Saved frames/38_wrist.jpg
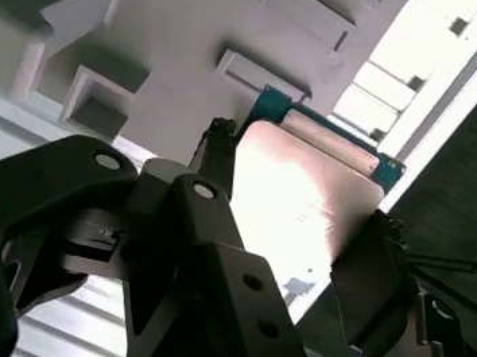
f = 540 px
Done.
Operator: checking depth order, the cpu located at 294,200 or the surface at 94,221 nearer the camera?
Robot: the surface at 94,221
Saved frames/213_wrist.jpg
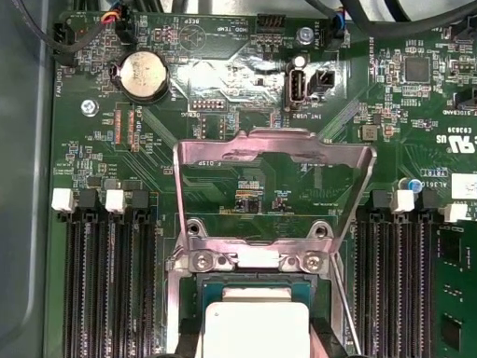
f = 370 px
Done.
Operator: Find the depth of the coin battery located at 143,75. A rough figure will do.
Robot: ~6 inches
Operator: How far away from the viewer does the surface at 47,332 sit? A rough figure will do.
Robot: ~6 inches
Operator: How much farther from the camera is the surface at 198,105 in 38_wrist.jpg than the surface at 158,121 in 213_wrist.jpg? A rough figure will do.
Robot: 7 inches
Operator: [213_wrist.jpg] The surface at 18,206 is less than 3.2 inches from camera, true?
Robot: no
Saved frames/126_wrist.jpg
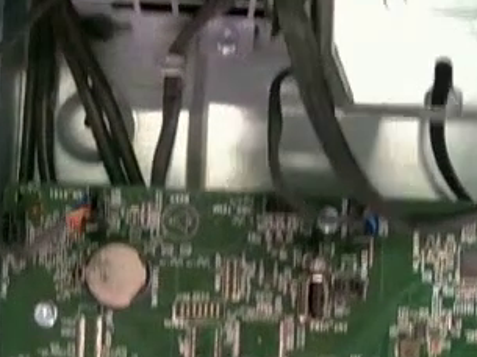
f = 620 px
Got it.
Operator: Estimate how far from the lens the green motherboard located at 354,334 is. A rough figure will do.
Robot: ~8 inches
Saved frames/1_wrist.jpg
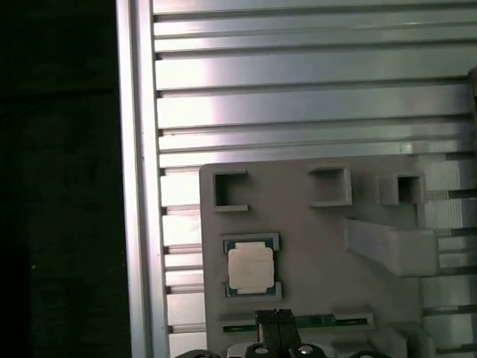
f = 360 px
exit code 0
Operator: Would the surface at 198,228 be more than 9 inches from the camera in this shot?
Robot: yes
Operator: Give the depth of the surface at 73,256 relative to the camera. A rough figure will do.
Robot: ~47 inches
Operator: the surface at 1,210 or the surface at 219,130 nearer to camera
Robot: the surface at 219,130
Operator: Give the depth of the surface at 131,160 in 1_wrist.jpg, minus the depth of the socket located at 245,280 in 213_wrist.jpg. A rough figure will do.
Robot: 8 inches
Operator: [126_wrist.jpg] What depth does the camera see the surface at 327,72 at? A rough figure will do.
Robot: ~6 inches
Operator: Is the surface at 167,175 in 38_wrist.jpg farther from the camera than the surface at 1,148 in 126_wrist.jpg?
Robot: no
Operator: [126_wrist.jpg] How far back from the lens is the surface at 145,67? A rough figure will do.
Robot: ~9 inches
